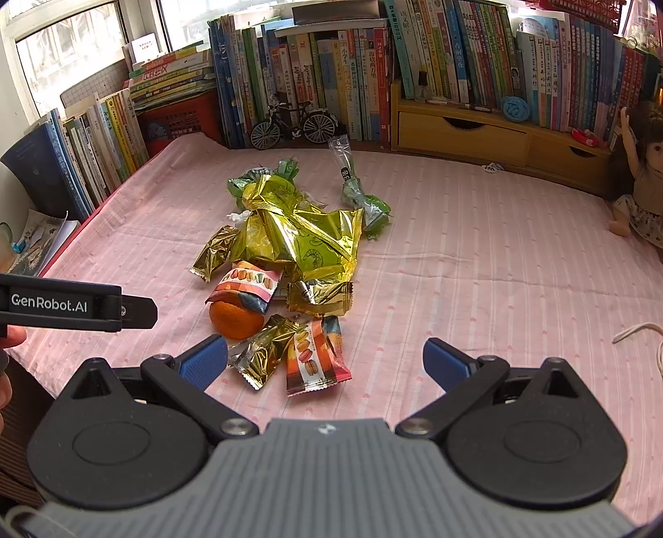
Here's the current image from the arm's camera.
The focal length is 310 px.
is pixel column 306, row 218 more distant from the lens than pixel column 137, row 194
No

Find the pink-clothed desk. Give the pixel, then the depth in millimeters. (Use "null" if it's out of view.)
column 476, row 248, 357 millimeters

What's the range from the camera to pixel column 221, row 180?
Pixel column 221, row 180 sits about 532 millimeters away.

